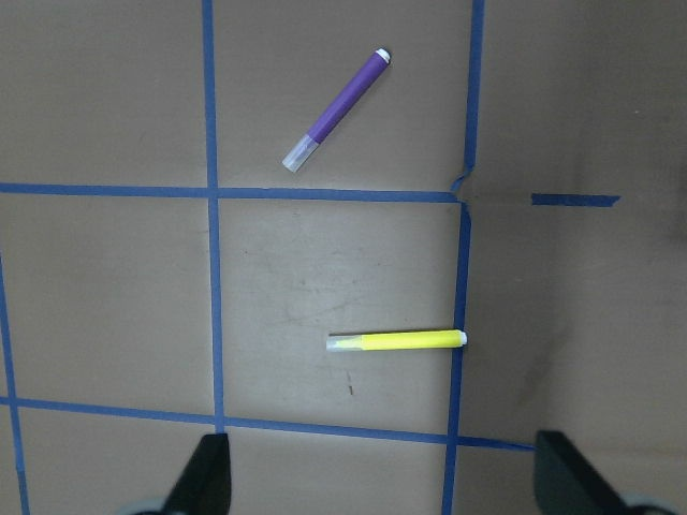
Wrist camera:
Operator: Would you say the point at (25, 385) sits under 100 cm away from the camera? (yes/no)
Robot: yes
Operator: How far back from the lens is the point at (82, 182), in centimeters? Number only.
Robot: 49.2
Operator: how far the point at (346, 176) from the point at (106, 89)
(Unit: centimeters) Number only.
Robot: 24.3
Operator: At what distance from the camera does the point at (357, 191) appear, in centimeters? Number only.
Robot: 45.8
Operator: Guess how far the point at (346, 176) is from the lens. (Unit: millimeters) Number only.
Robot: 457
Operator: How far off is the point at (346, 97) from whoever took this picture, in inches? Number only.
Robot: 17.3
